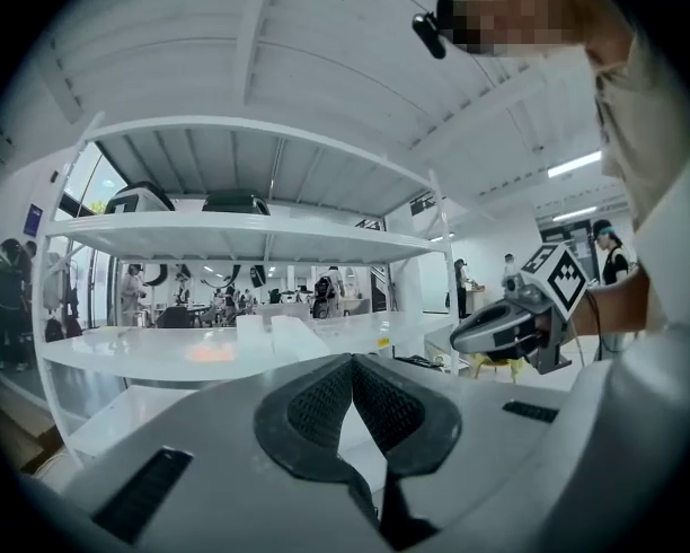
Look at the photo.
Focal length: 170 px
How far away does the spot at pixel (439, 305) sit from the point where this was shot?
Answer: 4878 millimetres
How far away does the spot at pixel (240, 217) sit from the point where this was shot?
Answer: 453 millimetres
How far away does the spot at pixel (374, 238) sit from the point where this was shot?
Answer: 682 millimetres
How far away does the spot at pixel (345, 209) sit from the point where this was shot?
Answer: 1340 millimetres
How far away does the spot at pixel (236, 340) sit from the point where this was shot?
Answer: 635 millimetres
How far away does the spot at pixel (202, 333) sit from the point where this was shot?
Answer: 694 millimetres
